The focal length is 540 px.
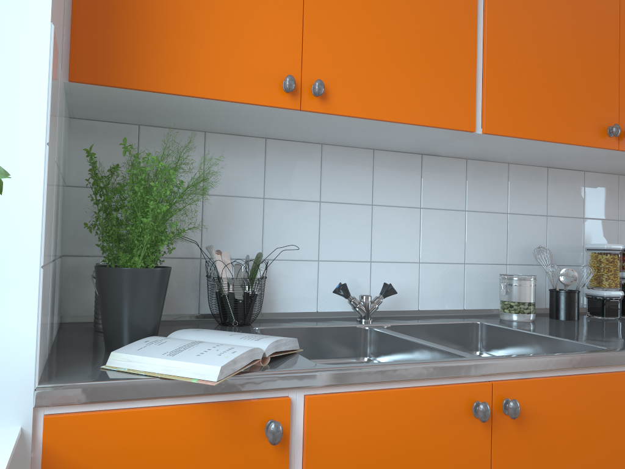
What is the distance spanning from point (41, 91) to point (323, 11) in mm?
759

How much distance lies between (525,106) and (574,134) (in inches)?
7.9

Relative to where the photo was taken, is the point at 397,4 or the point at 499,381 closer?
the point at 499,381

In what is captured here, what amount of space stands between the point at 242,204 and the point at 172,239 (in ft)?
1.02

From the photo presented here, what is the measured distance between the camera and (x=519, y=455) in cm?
113

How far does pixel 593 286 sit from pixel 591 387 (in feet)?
2.67

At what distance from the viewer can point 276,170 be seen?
166 centimetres

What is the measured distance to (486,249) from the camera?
1941mm

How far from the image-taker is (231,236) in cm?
161

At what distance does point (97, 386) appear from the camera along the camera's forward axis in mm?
839

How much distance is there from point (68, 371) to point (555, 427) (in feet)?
3.26

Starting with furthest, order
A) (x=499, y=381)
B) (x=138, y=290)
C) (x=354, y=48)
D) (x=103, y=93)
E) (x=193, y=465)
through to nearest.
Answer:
(x=354, y=48)
(x=103, y=93)
(x=499, y=381)
(x=138, y=290)
(x=193, y=465)

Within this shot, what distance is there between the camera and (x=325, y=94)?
1.33 meters

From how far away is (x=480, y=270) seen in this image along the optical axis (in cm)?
193

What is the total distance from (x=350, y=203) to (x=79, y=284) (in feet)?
2.78

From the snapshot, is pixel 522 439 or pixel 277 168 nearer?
pixel 522 439

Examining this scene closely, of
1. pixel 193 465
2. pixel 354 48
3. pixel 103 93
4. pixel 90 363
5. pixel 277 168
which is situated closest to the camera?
pixel 193 465

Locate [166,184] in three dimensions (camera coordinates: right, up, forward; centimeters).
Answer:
(-26, 9, 109)

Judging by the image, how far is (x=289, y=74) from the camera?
1.30 m

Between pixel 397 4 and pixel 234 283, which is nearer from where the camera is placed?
pixel 397 4

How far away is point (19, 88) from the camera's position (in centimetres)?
81

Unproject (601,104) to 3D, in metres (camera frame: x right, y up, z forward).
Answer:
(0.94, 0.38, 1.66)

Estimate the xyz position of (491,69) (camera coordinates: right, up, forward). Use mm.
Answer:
(547, 444, 1516)
